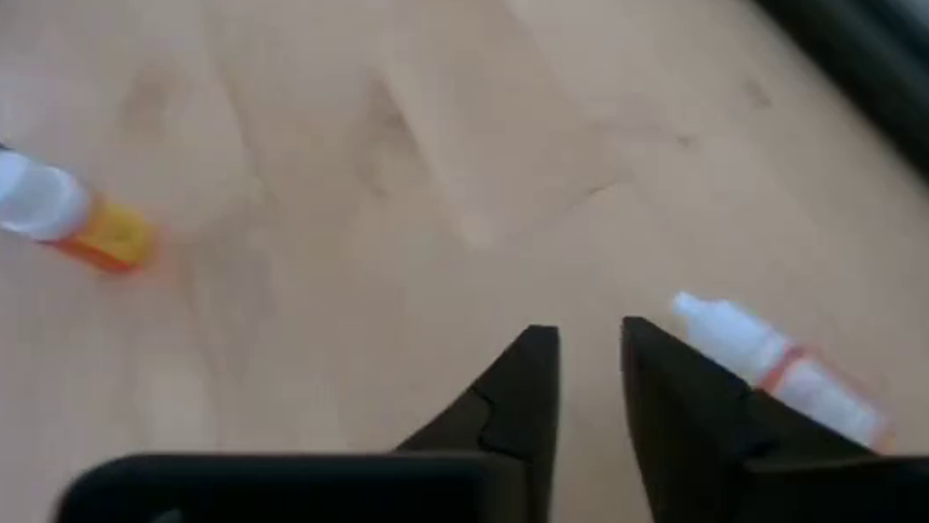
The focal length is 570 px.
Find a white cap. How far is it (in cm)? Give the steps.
Location: (35, 201)
Opposite edges: (15, 230), (39, 165)
Apparent size = √((39 − 15)² + (230 − 165)²) = 69 px
Physical size ≈ 1.7 cm
Distance from the camera = focal length × physical size / apparent size = 570 × 1.7 / 69 = 14.0 cm
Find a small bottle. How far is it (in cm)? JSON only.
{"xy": [732, 337], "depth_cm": 13.1}
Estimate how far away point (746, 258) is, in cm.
14.0
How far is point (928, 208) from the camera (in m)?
0.140
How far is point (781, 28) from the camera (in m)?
0.166
